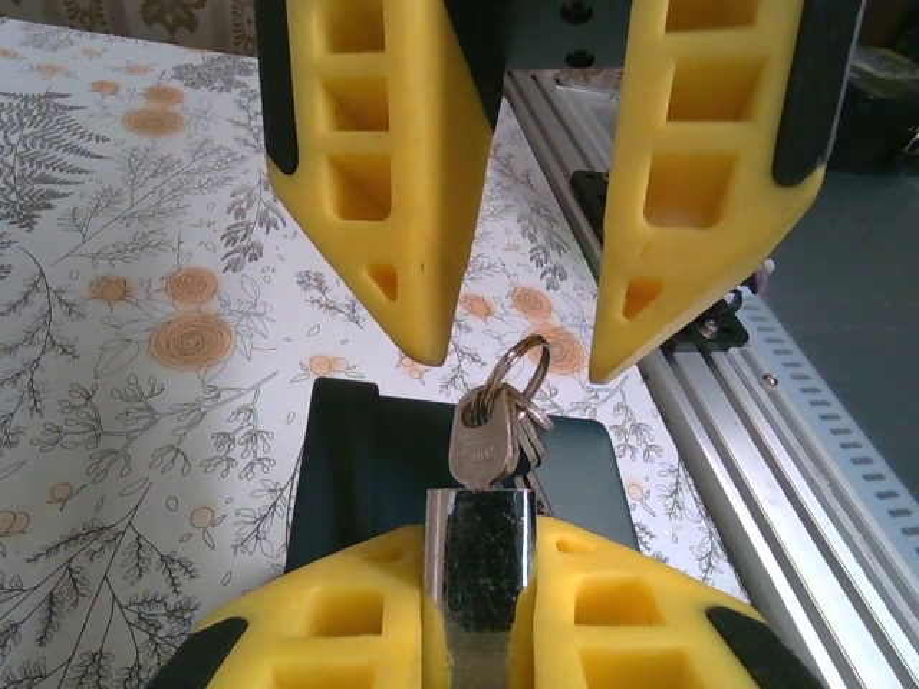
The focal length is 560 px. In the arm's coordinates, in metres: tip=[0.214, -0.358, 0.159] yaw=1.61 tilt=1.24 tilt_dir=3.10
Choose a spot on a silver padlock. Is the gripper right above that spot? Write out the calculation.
Silver padlock: at (487, 576)
Spot straight below the gripper: (475, 550)
Gap right in the image ≈ -0.004 m
Gap up in the image ≈ -0.013 m
Image right, in the arm's axes = (cos(yaw), sin(yaw)) = (cos(1.61), sin(1.61)) = (-0.039, 0.999)
Image up, in the arm's axes = (-sin(yaw), cos(yaw)) = (-0.999, -0.039)
Move = gap right * image right + gap up * image up = -0.004 * (-0.039, 0.999) + (-0.013) * (-0.999, -0.039) = (0.013, -0.003) m
Goal = tip + move = (0.214, -0.358) + (0.013, -0.003) = (0.227, -0.361) m
Length of the move = sqrt(0.013^2 + (-0.003)^2) = 0.013 m
Lined up (within 0.02 m)? 0.013 < 0.02, so yes
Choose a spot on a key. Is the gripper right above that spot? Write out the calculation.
Key: at (487, 444)
Spot straight below the gripper: (475, 550)
Gap right in the image ≈ -0.002 m
Gap up in the image ≈ 0.009 m
Image right, in the arm's axes = (cos(yaw), sin(yaw)) = (cos(1.61), sin(1.61)) = (-0.039, 0.999)
Image up, in the arm's axes = (-sin(yaw), cos(yaw)) = (-0.999, -0.039)
Move = gap right * image right + gap up * image up = -0.002 * (-0.039, 0.999) + 0.009 * (-0.999, -0.039) = (-0.009, -0.002) m
Goal = tip + move = (0.214, -0.358) + (-0.009, -0.002) = (0.205, -0.360) m
Length of the move = sqrt((-0.009)^2 + (-0.002)^2) = 0.009 m
Lined up (within 0.02 m)? 0.009 < 0.02, so yes
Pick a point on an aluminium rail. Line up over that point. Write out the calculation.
Aluminium rail: at (804, 475)
Spot straight below the gripper: (475, 550)
Gap right in the image ≈ 0.228 m
Gap up in the image ≈ 0.128 m
Image right, in the arm's axes = (cos(yaw), sin(yaw)) = (cos(1.61), sin(1.61)) = (-0.039, 0.999)
Image up, in the arm's axes = (-sin(yaw), cos(yaw)) = (-0.999, -0.039)
Move = gap right * image right + gap up * image up = 0.228 * (-0.039, 0.999) + 0.128 * (-0.999, -0.039) = (-0.137, 0.223) m
Goal = tip + move = (0.214, -0.358) + (-0.137, 0.223) = (0.077, -0.135) m
Length of the move = sqrt((-0.137)^2 + 0.223^2) = 0.262 m
Lined up already (within 0.02 m)? 0.262 >= 0.02, so no
